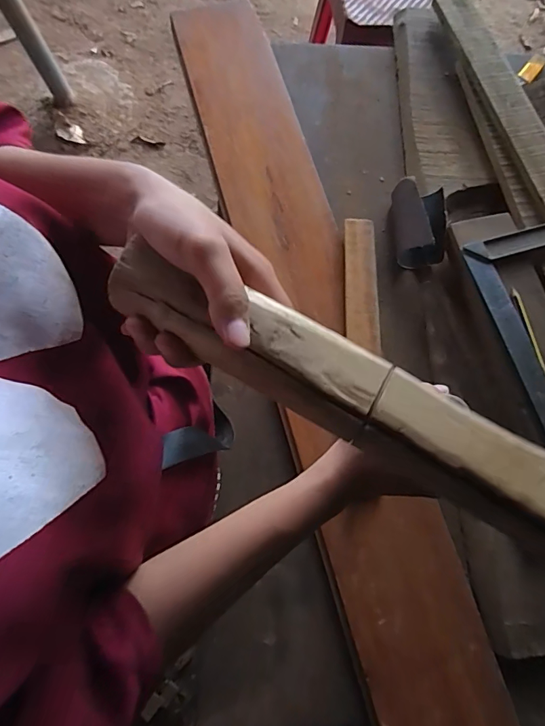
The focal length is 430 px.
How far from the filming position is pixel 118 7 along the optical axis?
158.6cm

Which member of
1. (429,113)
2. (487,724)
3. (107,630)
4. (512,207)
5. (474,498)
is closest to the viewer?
(474,498)

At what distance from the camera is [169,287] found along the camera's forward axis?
0.220 meters

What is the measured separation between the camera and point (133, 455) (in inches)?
10.80

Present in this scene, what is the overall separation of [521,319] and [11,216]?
0.469 meters

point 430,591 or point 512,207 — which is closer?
point 430,591

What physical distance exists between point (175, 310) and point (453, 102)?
22.88 inches

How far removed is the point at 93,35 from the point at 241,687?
200.9cm

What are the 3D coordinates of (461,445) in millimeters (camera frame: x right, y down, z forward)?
(90, 36, 200)

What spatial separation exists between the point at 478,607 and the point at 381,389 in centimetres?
37.3

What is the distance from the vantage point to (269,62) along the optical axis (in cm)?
58.9

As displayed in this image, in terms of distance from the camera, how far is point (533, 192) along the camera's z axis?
489 mm

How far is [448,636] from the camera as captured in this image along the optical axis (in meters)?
0.445

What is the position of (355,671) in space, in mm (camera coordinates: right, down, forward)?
(84, 285, 444)

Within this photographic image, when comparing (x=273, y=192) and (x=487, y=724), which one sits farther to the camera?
(x=273, y=192)

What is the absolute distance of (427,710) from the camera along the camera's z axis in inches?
17.26

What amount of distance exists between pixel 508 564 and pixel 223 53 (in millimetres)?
741

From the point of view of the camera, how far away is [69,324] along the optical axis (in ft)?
0.800

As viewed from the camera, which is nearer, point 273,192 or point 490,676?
point 490,676

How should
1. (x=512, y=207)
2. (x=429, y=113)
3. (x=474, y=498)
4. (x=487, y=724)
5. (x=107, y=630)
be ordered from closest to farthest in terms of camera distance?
(x=474, y=498), (x=107, y=630), (x=487, y=724), (x=512, y=207), (x=429, y=113)

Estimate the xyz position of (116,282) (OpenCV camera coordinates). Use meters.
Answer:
(-0.078, -0.045, 0.230)

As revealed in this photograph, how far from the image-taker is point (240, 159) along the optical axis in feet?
1.831

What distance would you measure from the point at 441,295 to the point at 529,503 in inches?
14.19
